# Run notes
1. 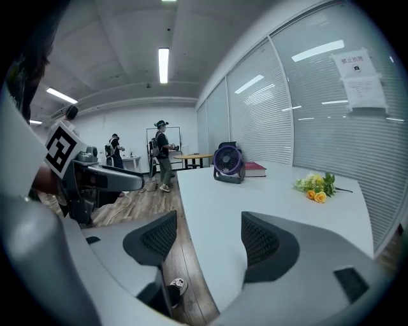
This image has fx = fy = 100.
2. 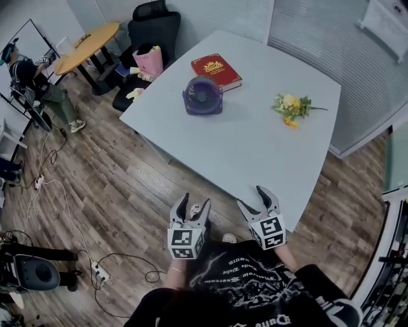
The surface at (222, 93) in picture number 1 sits 174 centimetres from the camera.
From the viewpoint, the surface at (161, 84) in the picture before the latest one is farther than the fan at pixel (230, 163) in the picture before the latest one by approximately 228 centimetres.
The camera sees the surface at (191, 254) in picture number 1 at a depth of 73 centimetres.
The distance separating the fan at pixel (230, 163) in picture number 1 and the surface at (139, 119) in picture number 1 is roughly 410 centimetres.
